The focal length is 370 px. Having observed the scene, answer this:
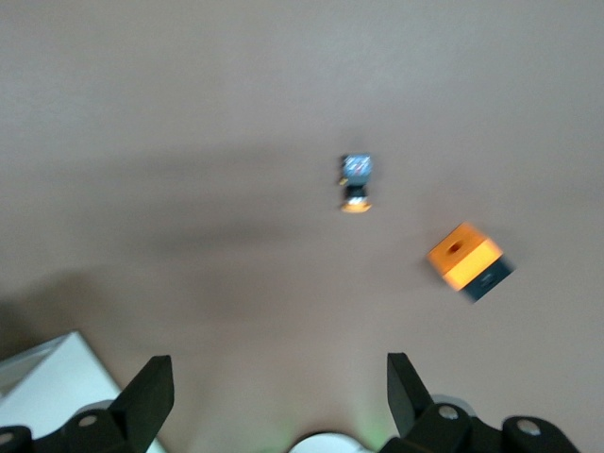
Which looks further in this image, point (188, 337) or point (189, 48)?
point (188, 337)

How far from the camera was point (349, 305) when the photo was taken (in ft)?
1.934

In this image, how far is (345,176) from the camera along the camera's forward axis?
0.496 meters

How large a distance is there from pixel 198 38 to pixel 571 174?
1.787 ft

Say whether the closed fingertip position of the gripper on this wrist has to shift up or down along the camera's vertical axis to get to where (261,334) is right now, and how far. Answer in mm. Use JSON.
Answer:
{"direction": "down", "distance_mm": 118}

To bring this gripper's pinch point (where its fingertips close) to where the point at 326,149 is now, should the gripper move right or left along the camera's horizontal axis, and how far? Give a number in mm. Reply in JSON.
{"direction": "right", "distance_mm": 41}

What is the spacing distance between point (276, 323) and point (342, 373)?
0.495 ft

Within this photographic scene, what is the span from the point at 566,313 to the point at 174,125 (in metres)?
0.677

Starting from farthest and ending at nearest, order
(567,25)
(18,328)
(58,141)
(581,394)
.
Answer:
(581,394) > (18,328) > (58,141) > (567,25)

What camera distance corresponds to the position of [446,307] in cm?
59.0

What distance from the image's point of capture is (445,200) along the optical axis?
53.1 centimetres

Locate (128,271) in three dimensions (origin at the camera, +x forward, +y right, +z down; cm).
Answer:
(56.9, -27.5, 6.8)

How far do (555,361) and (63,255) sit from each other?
0.832m

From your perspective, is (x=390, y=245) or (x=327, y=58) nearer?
(x=327, y=58)

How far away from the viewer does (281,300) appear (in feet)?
1.924

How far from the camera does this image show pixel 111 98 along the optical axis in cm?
48.6

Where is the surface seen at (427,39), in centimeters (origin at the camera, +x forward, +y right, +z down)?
(46.1, 15.6, -24.0)

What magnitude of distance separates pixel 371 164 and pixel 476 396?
1.537ft

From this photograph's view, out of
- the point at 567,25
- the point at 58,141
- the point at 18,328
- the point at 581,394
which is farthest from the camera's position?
the point at 581,394

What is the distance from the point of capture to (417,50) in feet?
1.524

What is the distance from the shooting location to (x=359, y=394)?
2.139 feet

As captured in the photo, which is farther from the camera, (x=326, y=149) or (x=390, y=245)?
(x=390, y=245)

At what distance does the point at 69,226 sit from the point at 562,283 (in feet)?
2.526

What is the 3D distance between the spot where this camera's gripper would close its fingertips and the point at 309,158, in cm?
38.2

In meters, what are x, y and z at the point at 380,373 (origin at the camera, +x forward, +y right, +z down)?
(0.635, 0.134, 0.254)

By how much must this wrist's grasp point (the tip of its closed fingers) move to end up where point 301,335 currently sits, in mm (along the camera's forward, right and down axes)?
(445, 6, 120)

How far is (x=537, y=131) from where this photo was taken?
0.498m
